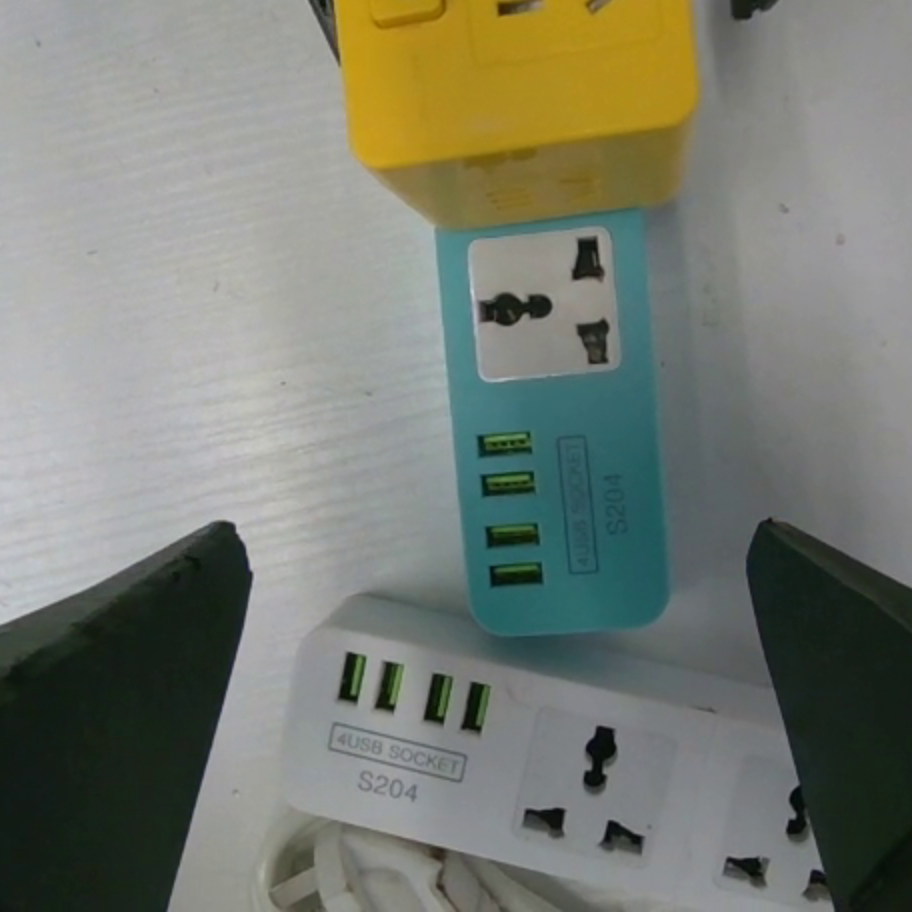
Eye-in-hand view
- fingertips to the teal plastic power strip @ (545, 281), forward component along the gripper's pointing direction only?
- The teal plastic power strip @ (545, 281) lies ahead of the gripper tips, along the gripper axis, by 7.5 centimeters.
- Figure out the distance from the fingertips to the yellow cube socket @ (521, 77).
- The yellow cube socket @ (521, 77) lies roughly 7.8 centimeters from the fingertips.
